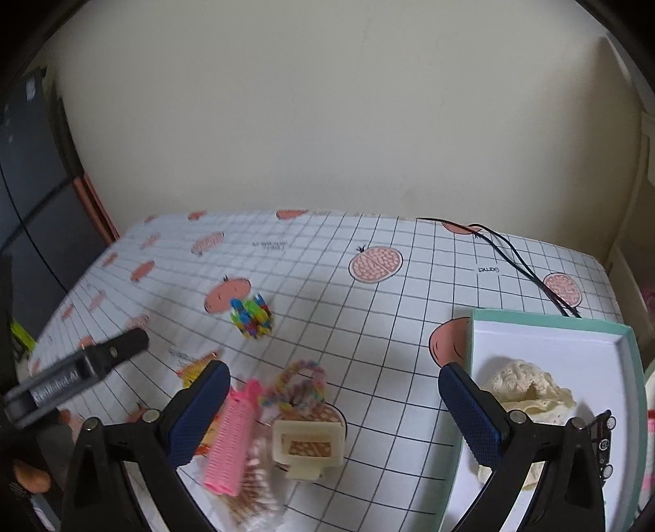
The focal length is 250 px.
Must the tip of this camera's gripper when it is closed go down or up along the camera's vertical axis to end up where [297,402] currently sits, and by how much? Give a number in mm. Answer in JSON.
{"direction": "down", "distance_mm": 54}

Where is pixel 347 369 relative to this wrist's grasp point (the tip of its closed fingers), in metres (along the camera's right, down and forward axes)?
(0.013, 0.037, 0.091)

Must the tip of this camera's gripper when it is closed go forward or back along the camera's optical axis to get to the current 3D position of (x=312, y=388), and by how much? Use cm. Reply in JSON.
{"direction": "forward", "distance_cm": 6.0}

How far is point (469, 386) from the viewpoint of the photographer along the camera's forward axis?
80 millimetres

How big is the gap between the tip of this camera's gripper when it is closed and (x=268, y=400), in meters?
0.09

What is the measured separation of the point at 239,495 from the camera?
0.396 feet

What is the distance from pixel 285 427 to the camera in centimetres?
16.2

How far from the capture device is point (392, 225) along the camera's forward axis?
35.8cm

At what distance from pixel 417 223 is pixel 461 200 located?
0.358 feet

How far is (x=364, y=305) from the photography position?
0.27 metres

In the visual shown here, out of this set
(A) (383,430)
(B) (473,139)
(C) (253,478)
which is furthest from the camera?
(B) (473,139)

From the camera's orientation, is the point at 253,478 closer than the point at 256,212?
Yes

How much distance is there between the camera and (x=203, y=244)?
436mm

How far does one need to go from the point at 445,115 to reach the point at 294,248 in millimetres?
312

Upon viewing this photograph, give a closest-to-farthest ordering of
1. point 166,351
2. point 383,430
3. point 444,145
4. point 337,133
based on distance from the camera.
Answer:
point 383,430
point 166,351
point 444,145
point 337,133

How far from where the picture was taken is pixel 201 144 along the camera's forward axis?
1.577 feet

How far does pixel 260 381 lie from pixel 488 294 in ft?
0.85

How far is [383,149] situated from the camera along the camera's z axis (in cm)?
36.8

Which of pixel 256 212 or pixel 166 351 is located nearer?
pixel 166 351

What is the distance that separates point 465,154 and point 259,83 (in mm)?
383

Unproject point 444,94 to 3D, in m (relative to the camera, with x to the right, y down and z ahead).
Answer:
(0.163, -0.283, 0.258)

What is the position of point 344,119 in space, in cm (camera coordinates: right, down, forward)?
(2.0, -28.1, 35.1)

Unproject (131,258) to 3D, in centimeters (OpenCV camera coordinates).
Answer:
(-51.7, -7.9, 49.4)

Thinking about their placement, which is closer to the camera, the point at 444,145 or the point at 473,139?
the point at 473,139

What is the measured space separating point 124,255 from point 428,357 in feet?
2.45

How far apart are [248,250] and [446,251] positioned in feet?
0.96

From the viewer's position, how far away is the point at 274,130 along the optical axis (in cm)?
40.5
